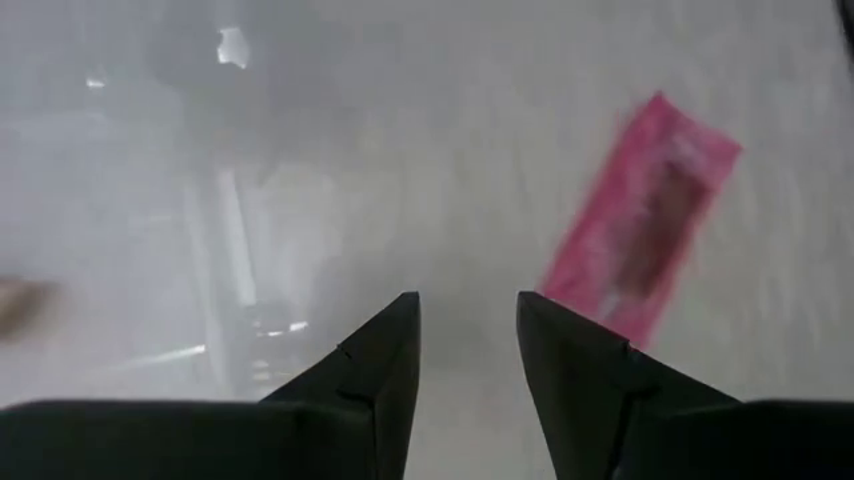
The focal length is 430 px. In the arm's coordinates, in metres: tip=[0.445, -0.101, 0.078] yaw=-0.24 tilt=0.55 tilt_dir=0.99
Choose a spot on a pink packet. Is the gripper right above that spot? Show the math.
Pink packet: at (623, 248)
Where the gripper would land: (420, 318)
Error right in the image ≈ 0.093 m
Error up in the image ≈ 0.031 m
Image right, in the arm's axes = (cos(yaw), sin(yaw)) = (cos(-0.24), sin(-0.24)) = (0.971, -0.238)
Image up, in the arm's axes = (-sin(yaw), cos(yaw)) = (0.238, 0.971)
Move = error right × image right + error up × image up = 0.093 × (0.971, -0.238) + 0.031 × (0.238, 0.971) = (0.098, 0.008) m
New position = tip + move = (0.445, -0.101) + (0.098, 0.008) = (0.543, -0.093) m
Length of the move = √(0.098² + 0.008²) = 0.098 m
Lined up (within 0.02 m)? 0.098 ≥ 0.02, so no
